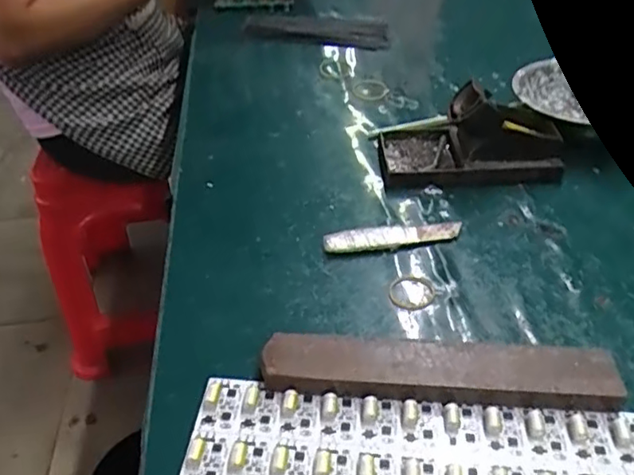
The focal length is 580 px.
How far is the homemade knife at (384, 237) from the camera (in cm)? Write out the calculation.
Opposite edges: (323, 244), (460, 231)
Real size across the view: about 10.3 cm
Apparent size = sqrt((460 - 323)^2 + (244 - 231)^2) = 138 px
Depth = focal length * real size / apparent size = 580 * 10.3 / 138 = 43.3 cm
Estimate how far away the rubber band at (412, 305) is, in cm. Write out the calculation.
Opposite edges: (388, 294), (436, 294)
Real size across the view: about 3.2 cm
Apparent size = 436 - 388 = 48 px
Depth = focal length * real size / apparent size = 580 * 3.2 / 48 = 38.7 cm
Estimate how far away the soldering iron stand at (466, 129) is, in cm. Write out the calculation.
Opposite edges: (369, 136), (557, 128)
Real size across the view: about 16.1 cm
Apparent size = sqrt((557 - 369)^2 + (136 - 128)^2) = 188 px
Depth = focal length * real size / apparent size = 580 * 16.1 / 188 = 49.7 cm
